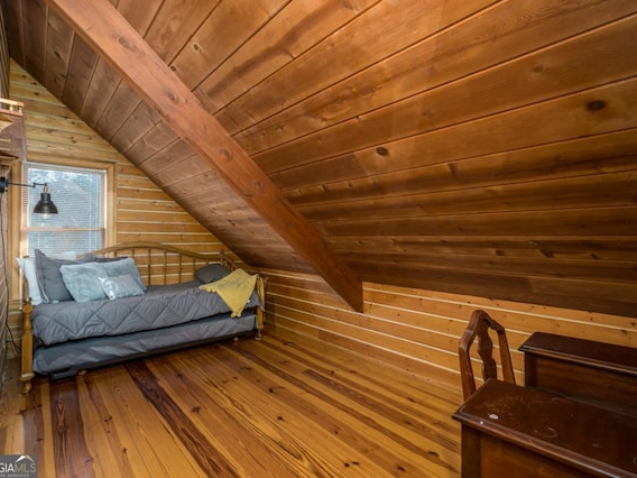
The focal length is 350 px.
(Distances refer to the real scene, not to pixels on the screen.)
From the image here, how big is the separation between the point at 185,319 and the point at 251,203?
149 cm

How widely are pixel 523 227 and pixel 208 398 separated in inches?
86.5

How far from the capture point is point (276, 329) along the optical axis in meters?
4.11

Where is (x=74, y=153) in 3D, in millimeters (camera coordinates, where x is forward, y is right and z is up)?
(3541, -2436, 858)

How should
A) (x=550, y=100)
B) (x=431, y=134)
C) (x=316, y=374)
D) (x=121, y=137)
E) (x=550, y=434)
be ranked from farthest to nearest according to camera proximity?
(x=121, y=137), (x=316, y=374), (x=431, y=134), (x=550, y=100), (x=550, y=434)

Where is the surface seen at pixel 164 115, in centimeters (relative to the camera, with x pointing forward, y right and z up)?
(197, -86, 69)

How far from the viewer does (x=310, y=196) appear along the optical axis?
2.37 metres

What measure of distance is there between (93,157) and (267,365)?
2764 mm

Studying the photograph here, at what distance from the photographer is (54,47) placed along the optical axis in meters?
2.55

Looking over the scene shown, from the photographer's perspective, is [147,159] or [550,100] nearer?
[550,100]

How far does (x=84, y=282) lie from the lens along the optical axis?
3073 millimetres

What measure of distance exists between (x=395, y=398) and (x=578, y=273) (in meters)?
1.36

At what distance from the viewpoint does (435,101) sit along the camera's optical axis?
1320 mm

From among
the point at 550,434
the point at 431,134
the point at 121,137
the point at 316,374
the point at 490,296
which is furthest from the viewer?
the point at 121,137

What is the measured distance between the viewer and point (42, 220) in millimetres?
3430

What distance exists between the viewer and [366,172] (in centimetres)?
186

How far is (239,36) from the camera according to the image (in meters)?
1.54

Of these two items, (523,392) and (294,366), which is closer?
(523,392)

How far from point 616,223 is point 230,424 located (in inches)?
85.7

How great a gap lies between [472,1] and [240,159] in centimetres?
160

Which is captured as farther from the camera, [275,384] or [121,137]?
[121,137]

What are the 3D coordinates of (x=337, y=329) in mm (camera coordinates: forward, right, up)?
(3387, 182, -878)

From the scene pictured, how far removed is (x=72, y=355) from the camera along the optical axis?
8.70 ft
